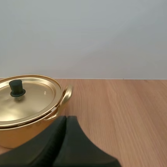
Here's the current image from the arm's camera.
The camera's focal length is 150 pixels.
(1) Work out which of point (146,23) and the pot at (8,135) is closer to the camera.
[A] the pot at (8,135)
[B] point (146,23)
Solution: A
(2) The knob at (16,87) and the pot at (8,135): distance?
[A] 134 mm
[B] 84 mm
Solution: B
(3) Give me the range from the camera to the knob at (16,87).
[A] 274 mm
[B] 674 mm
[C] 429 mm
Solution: A
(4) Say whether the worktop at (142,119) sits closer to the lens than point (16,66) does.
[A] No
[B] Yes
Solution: B
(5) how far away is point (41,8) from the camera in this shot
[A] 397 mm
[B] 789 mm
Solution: A
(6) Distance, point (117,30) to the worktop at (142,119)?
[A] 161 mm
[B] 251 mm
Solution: B
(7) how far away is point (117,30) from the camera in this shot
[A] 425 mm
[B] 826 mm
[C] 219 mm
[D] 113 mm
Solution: A
